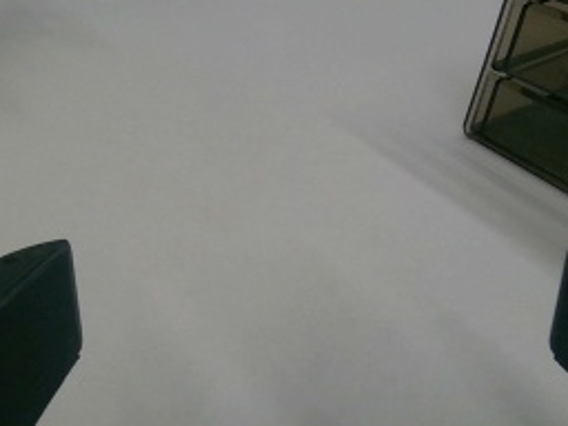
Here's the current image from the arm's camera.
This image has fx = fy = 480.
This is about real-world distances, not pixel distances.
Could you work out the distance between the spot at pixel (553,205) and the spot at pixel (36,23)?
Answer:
Around 359 mm.
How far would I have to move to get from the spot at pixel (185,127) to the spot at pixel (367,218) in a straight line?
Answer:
Around 108 mm.
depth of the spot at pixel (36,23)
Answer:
Around 354 mm.
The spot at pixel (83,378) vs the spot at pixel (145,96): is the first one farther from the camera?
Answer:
No.
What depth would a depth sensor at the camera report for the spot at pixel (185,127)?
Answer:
Around 248 mm.
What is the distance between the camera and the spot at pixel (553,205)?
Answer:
Around 208 mm.
